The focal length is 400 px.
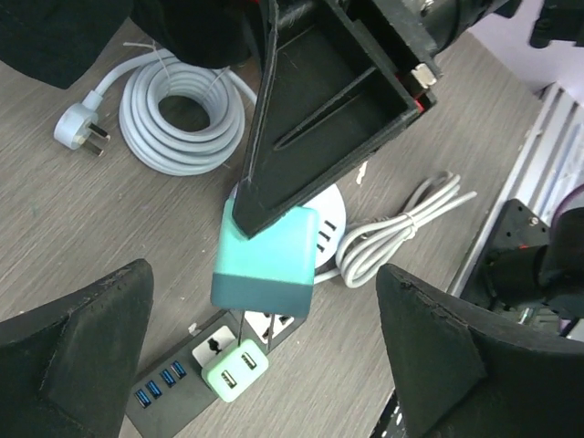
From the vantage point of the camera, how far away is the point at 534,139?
533 millimetres

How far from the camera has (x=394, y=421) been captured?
37.7 cm

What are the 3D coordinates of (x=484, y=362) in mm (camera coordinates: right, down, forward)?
(36, 27, 76)

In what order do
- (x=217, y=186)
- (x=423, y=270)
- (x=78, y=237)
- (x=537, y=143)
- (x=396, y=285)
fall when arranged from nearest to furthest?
(x=396, y=285) → (x=78, y=237) → (x=217, y=186) → (x=423, y=270) → (x=537, y=143)

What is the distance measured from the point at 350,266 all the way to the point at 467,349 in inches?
10.82

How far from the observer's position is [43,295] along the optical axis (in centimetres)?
29.5

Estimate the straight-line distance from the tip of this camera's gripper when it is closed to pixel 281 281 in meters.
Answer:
0.012

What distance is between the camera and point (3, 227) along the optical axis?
29.5 cm

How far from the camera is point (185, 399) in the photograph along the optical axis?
28.8cm

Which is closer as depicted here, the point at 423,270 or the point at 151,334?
the point at 151,334

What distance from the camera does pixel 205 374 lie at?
0.864ft

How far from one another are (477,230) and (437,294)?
39.7cm

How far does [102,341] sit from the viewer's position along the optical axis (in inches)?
3.96

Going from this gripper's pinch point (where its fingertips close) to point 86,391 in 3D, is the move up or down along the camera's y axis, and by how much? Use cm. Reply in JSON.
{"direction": "down", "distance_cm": 2.3}

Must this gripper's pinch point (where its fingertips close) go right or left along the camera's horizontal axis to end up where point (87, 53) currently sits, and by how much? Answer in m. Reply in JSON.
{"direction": "left", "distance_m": 0.082}

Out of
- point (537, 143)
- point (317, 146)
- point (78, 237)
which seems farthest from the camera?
point (537, 143)

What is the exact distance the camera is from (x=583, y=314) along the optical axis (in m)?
0.347

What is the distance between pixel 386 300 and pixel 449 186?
31.2cm

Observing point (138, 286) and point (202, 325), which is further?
point (202, 325)

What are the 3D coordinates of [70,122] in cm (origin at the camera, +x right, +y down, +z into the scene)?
(-17.3, -7.5, 29.7)

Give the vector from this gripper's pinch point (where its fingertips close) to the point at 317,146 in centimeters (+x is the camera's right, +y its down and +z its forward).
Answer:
(2.1, -4.8, 0.9)

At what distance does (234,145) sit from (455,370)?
0.294 m

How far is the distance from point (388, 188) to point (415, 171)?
4.5 centimetres

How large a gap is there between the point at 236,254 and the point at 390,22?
0.352 feet

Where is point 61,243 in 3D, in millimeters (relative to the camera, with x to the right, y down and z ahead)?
(-187, 20, 308)

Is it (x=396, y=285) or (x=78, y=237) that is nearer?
(x=396, y=285)

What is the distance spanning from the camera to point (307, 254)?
16.1 centimetres
